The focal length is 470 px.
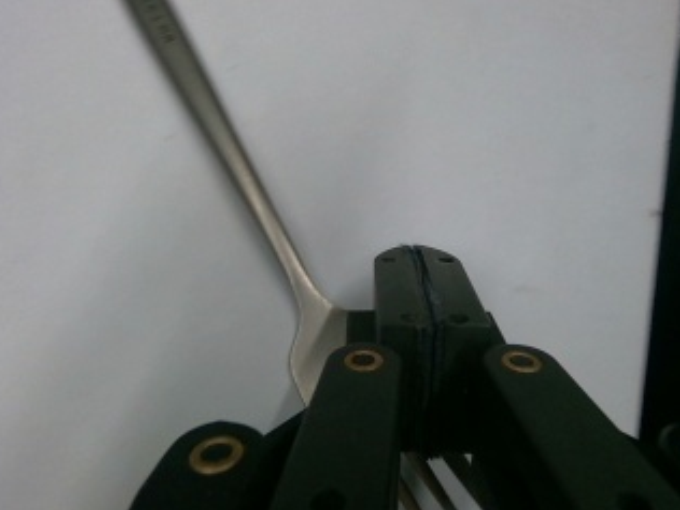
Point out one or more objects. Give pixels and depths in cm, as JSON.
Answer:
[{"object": "fork", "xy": [239, 160], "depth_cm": 13.0}]

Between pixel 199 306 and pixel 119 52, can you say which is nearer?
pixel 199 306

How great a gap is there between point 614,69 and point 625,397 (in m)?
0.102

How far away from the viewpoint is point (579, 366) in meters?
0.107

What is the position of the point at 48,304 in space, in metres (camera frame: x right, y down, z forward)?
(-0.071, 0.012, 0.118)

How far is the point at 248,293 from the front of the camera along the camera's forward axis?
0.386 ft

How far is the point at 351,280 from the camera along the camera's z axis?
115 mm

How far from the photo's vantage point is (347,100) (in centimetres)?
14.1

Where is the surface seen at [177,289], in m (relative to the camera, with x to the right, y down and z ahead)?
(-0.040, 0.009, 0.119)

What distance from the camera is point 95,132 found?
139mm

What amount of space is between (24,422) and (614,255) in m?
0.147

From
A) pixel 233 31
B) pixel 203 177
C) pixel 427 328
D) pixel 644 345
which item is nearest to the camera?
pixel 427 328

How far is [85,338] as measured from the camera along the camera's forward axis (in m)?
0.115

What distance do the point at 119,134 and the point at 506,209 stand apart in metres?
0.111

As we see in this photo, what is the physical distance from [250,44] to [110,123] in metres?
0.049

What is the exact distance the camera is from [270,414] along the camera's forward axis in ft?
0.345

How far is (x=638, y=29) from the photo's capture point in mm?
149
